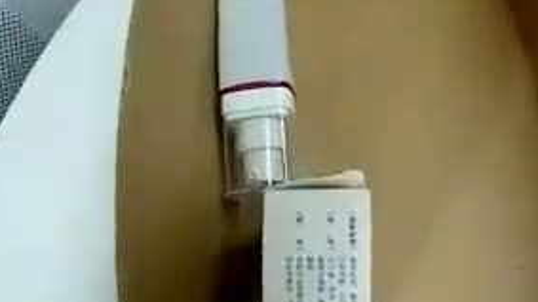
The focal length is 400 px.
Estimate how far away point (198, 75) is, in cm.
13.5
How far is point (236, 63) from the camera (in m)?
0.147
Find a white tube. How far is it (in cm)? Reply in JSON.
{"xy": [251, 29], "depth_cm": 15.1}
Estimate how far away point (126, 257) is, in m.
0.076
